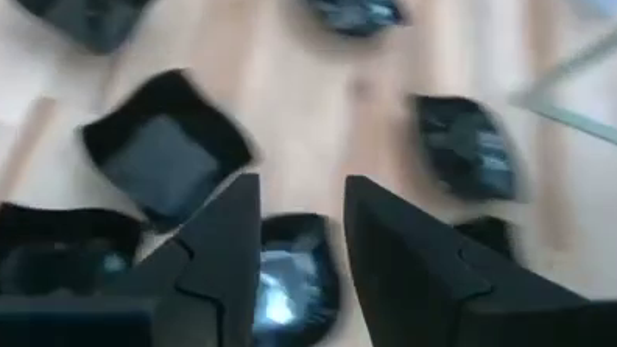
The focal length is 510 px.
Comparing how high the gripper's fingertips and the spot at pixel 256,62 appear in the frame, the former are lower.
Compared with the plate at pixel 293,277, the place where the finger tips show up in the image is higher.
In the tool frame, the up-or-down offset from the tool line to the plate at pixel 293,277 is 0.153 m down.
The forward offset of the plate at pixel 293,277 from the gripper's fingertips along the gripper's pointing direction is 0.162 m.
